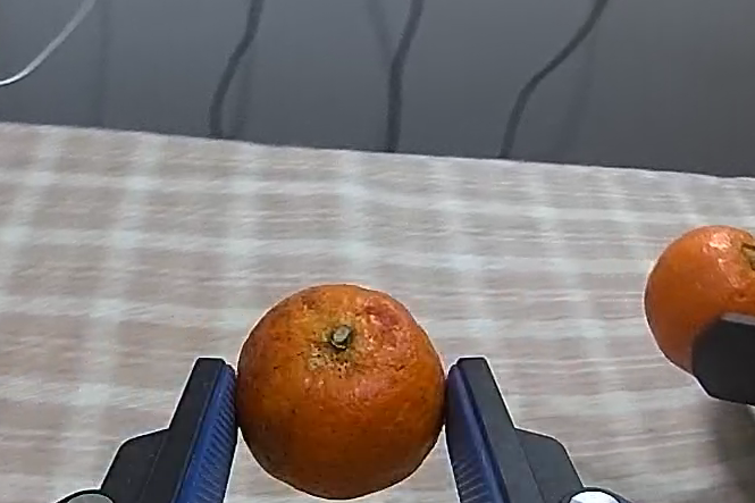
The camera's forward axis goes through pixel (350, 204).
Tell me the coordinates of the mandarin in the camera's frame of reference, where the axes are x right, y down, z forward, in inches. (0.0, 1.3, 4.3)
